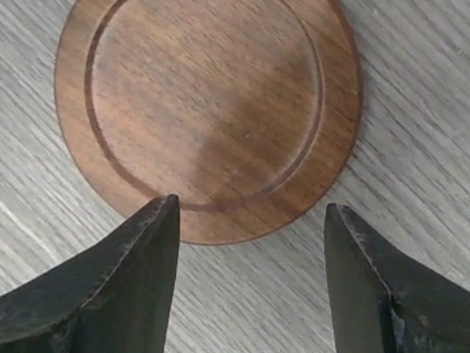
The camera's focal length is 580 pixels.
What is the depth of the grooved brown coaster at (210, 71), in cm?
16.8
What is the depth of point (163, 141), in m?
0.173
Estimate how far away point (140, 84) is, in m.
0.171
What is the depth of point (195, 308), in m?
0.185
